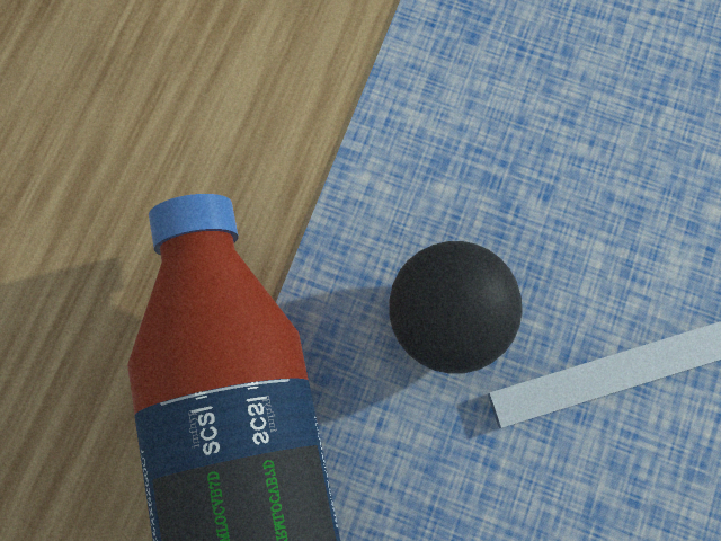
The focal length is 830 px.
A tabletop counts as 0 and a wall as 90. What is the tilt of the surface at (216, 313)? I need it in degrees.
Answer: Approx. 29 degrees
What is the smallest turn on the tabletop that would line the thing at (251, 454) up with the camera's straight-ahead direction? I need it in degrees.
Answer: Approx. 12 degrees
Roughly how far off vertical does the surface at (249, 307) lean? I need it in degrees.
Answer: Approx. 44 degrees
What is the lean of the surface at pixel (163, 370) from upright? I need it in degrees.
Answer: Approx. 63 degrees
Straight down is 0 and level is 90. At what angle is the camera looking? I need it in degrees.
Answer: Approx. 14 degrees
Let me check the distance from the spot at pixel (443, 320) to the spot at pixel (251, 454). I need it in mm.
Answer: Approx. 76 mm
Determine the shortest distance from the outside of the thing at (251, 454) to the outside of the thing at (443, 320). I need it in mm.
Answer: Approx. 33 mm
